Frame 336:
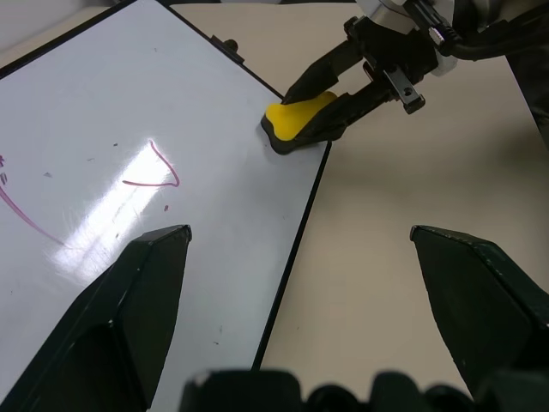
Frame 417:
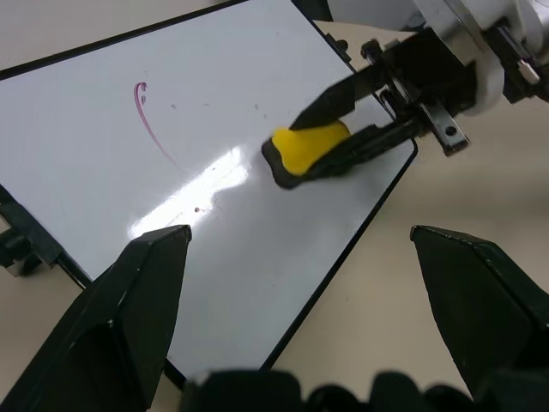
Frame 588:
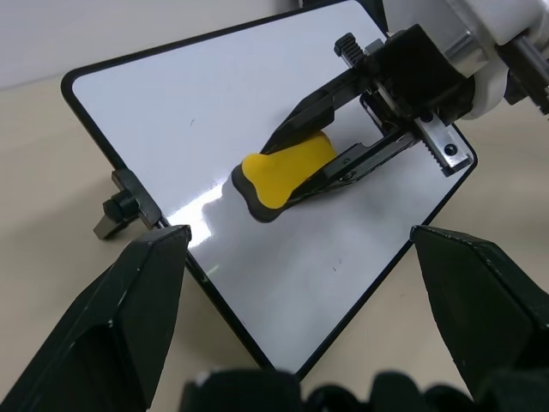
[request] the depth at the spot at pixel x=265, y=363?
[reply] ~160 millimeters
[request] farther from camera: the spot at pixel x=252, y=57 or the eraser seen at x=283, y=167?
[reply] the spot at pixel x=252, y=57
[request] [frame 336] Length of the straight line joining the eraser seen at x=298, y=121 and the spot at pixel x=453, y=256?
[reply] ~190 millimeters
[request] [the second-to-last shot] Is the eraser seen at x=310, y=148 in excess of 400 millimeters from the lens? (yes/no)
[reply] no
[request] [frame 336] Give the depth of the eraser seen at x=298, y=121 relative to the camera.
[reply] ~253 millimeters
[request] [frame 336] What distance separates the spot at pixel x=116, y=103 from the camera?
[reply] ~220 millimeters
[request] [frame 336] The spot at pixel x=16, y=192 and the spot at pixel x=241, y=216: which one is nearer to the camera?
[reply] the spot at pixel x=16, y=192
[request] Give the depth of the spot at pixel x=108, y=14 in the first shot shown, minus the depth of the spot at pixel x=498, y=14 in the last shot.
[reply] 127 millimeters
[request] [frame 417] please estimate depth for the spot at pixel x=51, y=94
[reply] ~182 millimeters
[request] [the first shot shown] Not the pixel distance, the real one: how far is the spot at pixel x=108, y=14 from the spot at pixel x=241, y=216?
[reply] ~177 millimeters
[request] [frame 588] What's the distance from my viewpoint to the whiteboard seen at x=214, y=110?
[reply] ~195 millimeters
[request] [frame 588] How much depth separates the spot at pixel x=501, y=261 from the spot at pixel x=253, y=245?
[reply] ~107 millimeters
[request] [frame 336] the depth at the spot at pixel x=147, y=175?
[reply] ~211 millimeters
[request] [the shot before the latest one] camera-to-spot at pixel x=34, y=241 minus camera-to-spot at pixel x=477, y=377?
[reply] ~76 millimeters
